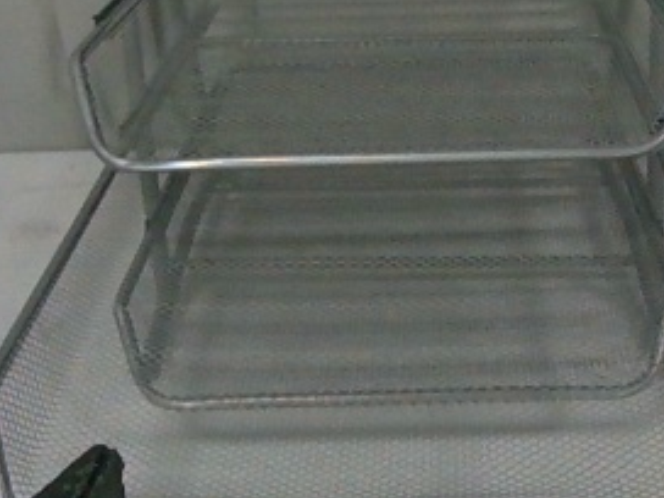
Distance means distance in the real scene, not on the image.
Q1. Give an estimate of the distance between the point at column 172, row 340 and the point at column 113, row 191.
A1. Around 11.0 centimetres.

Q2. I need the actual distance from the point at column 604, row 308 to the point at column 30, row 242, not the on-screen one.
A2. Around 37.3 centimetres.

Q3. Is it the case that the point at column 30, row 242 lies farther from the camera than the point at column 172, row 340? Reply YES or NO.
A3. YES.

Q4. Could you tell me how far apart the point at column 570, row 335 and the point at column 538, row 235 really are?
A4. Around 9.6 centimetres.

